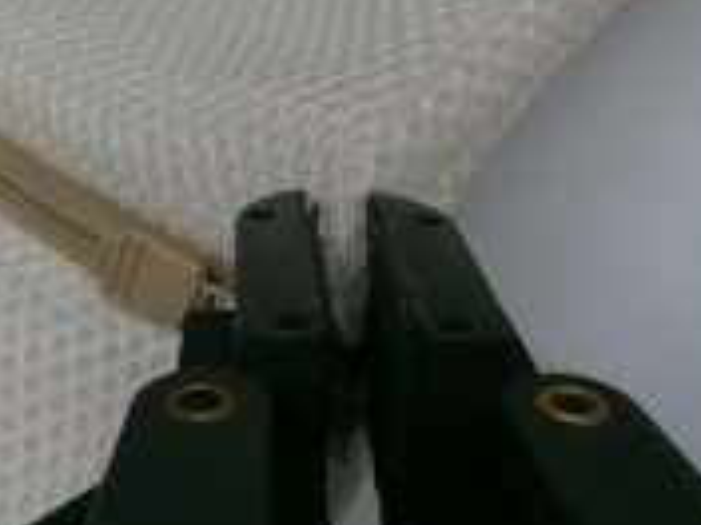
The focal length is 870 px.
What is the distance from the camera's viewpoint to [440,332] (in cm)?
7.7

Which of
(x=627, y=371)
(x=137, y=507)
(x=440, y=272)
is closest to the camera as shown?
(x=137, y=507)

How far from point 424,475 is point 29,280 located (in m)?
0.076

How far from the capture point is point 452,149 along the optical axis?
0.128 metres

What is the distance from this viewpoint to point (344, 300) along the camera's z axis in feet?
0.342

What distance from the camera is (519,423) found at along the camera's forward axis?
0.070 m

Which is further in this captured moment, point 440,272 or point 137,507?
point 440,272

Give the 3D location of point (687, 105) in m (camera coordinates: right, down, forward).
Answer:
(0.062, -0.030, 0.168)

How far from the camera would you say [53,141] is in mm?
142

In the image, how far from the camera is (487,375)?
0.252ft

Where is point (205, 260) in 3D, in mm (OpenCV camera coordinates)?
(-20, 0, 120)

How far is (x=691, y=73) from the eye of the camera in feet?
0.565

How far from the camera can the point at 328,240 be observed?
112mm

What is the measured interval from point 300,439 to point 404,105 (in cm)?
6.5

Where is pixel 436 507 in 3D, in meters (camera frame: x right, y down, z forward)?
(0.008, 0.022, 0.081)

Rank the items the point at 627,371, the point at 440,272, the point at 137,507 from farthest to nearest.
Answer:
the point at 627,371 → the point at 440,272 → the point at 137,507

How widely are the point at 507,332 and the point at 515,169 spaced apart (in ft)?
0.297

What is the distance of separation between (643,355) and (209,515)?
0.335 ft

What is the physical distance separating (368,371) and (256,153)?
0.044m

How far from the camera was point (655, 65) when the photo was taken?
173 millimetres

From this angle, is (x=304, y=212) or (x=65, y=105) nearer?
(x=304, y=212)

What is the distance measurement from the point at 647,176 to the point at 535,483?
0.107 metres

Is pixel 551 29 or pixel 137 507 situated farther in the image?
pixel 551 29
